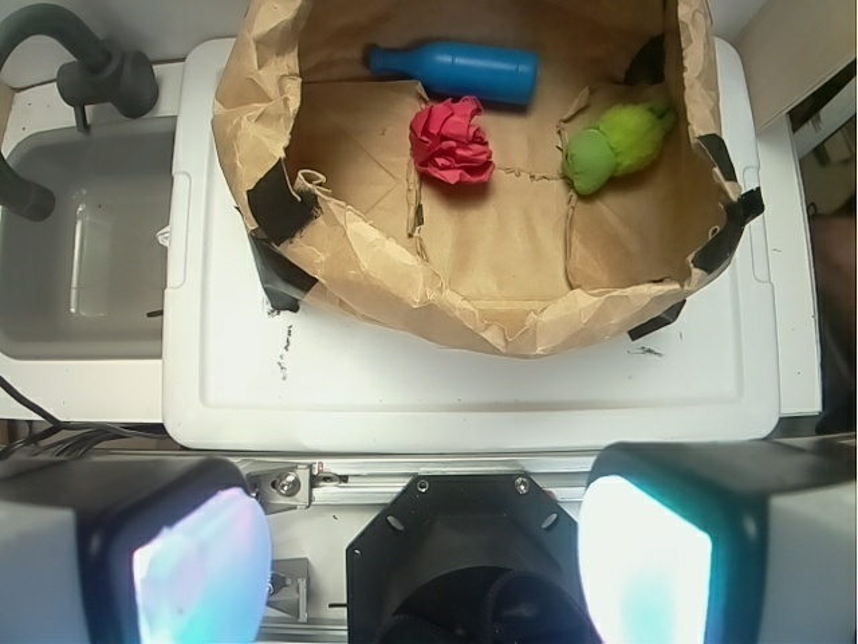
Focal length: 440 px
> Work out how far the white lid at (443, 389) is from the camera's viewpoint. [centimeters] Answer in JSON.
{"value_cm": 28.3}
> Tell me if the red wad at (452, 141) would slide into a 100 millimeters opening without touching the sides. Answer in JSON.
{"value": true}
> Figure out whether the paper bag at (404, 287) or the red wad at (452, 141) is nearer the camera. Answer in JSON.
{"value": "paper bag"}
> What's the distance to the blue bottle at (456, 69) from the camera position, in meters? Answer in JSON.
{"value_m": 0.281}
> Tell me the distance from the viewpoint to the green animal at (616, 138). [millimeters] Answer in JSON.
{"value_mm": 267}
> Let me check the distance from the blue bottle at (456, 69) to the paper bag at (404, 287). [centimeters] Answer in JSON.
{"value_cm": 19.0}
